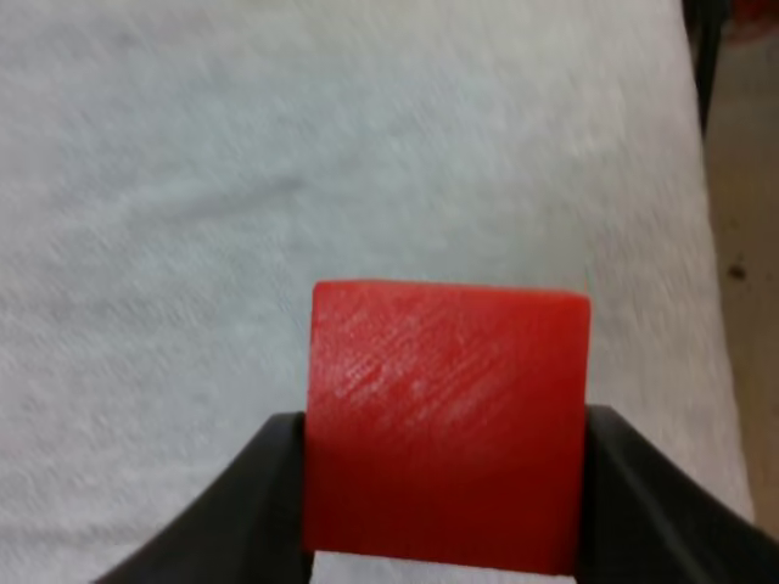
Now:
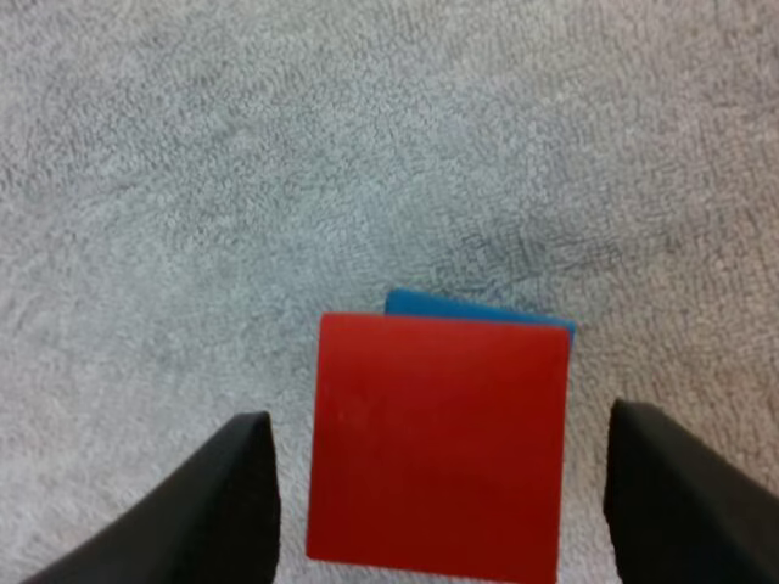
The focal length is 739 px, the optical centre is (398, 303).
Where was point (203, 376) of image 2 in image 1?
hidden
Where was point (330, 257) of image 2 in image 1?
hidden
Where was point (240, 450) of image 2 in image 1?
on the gripper
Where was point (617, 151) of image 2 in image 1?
hidden
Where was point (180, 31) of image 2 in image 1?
[310, 241]
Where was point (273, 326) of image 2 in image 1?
hidden
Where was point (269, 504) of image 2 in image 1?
on the gripper
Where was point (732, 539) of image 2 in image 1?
on the gripper
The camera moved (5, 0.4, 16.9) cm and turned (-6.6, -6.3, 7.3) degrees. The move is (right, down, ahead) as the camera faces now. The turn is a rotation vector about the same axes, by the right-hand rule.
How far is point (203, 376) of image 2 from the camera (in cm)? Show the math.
In image 1: hidden, so can't triangulate
Depth by eye ~ 20.5 cm
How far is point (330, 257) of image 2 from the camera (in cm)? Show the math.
In image 1: hidden, so can't triangulate
Depth by eye ~ 20.0 cm
